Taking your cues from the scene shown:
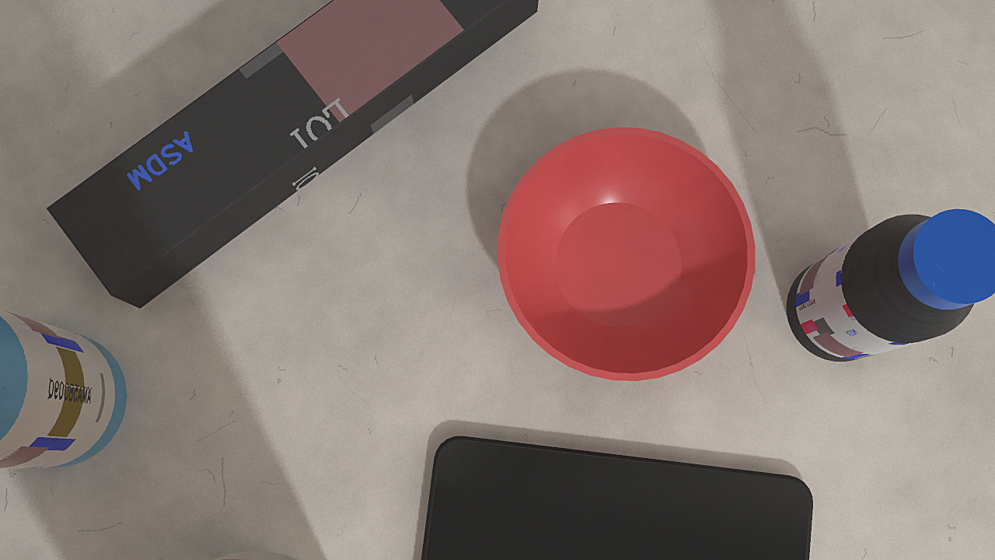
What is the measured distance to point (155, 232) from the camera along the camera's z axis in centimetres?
43.1

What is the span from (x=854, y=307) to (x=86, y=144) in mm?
319

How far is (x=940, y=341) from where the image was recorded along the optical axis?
1.527 feet

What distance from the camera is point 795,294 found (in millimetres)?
455

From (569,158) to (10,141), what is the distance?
23.8 centimetres

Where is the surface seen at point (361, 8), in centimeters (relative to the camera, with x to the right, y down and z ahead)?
(-5.4, -10.9, 44.7)

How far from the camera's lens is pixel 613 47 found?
48.5cm

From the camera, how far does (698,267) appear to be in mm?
461

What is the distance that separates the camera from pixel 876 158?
1.568ft

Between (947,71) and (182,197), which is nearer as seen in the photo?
(182,197)

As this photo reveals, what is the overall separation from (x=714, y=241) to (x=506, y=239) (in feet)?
0.285

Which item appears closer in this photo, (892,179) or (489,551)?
(489,551)

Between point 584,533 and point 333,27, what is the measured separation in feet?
0.738

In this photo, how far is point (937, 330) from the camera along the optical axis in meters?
0.374

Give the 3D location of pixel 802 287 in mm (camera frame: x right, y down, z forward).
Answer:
(122, 3, 445)

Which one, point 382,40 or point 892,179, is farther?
point 892,179

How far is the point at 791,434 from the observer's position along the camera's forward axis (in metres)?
0.458

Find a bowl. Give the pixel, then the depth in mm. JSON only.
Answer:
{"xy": [626, 253], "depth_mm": 466}
